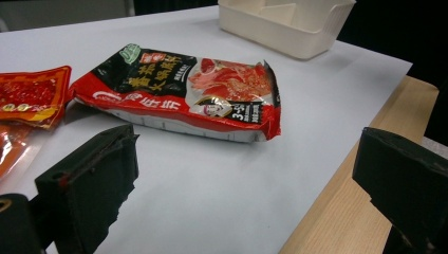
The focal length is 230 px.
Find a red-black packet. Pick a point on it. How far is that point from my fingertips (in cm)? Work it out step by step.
Where the fingertips would meet: pixel (243, 142), depth ~ 11.4 cm
Red-black packet: pixel (180, 92), depth ~ 24.2 cm
Ahead = object depth - fingertip depth = 24.2 - 11.4 = 12.8 cm
Right of the fingertips ~ -5.6 cm
Down from the fingertips ~ -4.4 cm
Straight-line distance = sqrt(ahead**2 + right**2 + down**2) = sqrt(12.8**2 + (-5.6)**2 + (-4.4)**2) = 14.6 cm
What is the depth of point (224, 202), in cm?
17.2
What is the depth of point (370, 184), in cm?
8.1
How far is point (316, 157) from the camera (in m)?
0.221
